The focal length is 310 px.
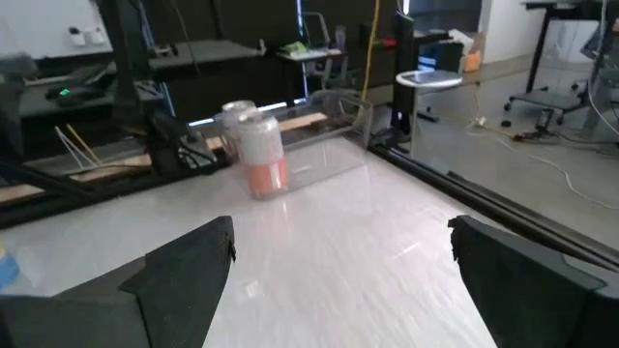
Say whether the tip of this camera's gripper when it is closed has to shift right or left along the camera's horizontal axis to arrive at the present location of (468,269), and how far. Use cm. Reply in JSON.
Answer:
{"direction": "right", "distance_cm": 3.6}

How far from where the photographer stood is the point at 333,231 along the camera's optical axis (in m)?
0.429

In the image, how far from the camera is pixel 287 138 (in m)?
0.685

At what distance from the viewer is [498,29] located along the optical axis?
14.067 feet

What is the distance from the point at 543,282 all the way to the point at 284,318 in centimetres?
28.6

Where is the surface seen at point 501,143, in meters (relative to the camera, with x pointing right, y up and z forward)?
(1.727, 0.296, 2.893)

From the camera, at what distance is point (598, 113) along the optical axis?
8.725ft

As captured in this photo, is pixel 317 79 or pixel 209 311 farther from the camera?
pixel 317 79

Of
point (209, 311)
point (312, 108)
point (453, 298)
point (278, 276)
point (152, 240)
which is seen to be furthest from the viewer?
point (312, 108)

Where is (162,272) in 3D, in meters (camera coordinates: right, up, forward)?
(-0.033, -0.021, 0.066)

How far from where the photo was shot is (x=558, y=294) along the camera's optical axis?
64 mm

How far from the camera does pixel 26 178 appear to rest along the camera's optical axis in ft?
1.537

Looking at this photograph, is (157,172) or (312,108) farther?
(312,108)

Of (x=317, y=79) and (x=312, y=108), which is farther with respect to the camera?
(x=317, y=79)

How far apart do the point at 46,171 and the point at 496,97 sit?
4.527 metres

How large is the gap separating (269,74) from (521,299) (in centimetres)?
309.4

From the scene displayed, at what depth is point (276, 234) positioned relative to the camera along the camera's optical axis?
43.0 cm

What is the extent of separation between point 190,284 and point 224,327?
270 millimetres

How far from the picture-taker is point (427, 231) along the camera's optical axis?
417 mm

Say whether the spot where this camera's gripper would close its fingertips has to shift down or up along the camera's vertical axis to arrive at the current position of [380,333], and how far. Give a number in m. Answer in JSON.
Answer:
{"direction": "down", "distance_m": 0.131}

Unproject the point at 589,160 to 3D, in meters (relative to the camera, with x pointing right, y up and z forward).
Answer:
(2.204, 0.116, 2.493)

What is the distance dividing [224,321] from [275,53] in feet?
8.946

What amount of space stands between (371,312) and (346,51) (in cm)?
305.2

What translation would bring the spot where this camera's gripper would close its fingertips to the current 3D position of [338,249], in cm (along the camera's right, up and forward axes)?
(1.9, -7.6, 28.9)

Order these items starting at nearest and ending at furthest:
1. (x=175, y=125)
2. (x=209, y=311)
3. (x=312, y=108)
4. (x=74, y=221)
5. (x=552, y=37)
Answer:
(x=209, y=311) < (x=74, y=221) < (x=175, y=125) < (x=312, y=108) < (x=552, y=37)

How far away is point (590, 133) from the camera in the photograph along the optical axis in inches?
109.07

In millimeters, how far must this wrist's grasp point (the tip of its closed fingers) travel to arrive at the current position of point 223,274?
43
